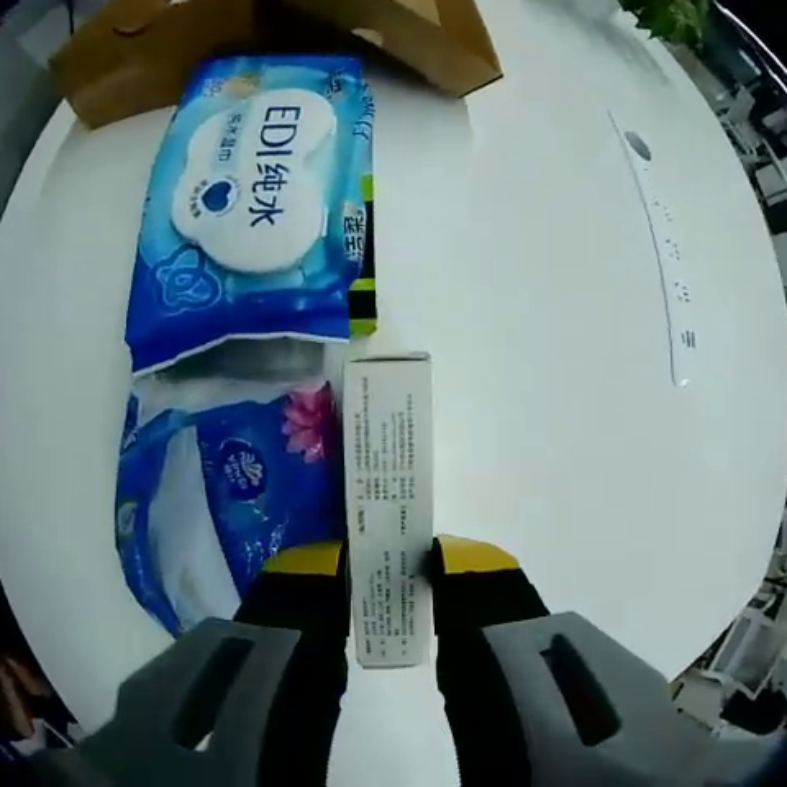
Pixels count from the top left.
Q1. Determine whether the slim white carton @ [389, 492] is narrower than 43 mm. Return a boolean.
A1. True

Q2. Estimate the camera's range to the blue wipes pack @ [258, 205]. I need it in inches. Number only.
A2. 5.0

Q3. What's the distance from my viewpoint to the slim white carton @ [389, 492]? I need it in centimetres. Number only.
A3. 10.8

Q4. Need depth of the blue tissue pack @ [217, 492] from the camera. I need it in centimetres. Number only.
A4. 9.9

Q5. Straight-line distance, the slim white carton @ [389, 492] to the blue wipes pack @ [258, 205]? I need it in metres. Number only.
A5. 0.127

